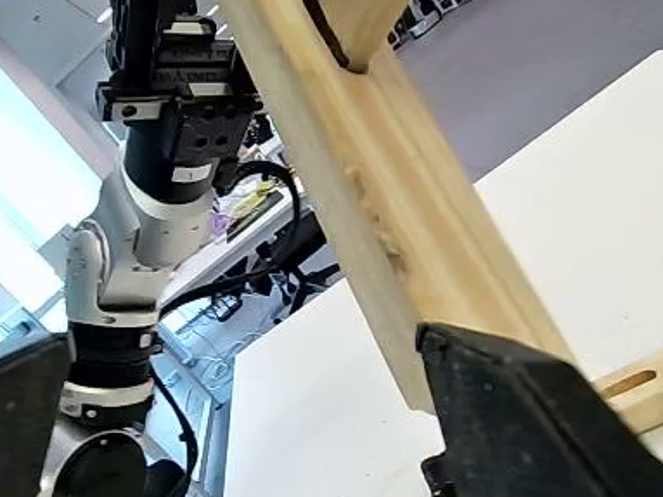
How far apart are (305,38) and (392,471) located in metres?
0.326

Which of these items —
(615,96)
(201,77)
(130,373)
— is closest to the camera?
(201,77)

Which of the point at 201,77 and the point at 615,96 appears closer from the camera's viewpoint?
the point at 201,77

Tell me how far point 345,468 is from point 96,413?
20.6cm

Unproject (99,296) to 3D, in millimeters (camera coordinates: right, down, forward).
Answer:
(-154, 32, 331)

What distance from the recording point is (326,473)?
1.428ft

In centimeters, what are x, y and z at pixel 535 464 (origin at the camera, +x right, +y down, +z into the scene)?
(2.4, 2.6, 6.5)

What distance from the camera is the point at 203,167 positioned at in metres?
0.288

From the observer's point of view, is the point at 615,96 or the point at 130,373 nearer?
the point at 130,373

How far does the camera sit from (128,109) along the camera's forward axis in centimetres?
25.2

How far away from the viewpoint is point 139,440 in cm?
37.4

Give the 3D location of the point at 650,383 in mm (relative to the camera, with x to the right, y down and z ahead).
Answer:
(169, 73, 304)

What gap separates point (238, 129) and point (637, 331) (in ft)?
0.961

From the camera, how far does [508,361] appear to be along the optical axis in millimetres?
73

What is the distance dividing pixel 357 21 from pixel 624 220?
40.0 cm

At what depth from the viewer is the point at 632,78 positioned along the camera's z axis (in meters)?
0.719

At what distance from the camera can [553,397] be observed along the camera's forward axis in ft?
0.219

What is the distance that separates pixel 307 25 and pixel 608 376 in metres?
0.286

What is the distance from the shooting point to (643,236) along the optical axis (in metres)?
0.458

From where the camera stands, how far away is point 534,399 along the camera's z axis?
6.7 cm

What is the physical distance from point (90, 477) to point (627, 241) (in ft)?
1.487

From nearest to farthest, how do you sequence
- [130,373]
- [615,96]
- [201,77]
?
[201,77]
[130,373]
[615,96]
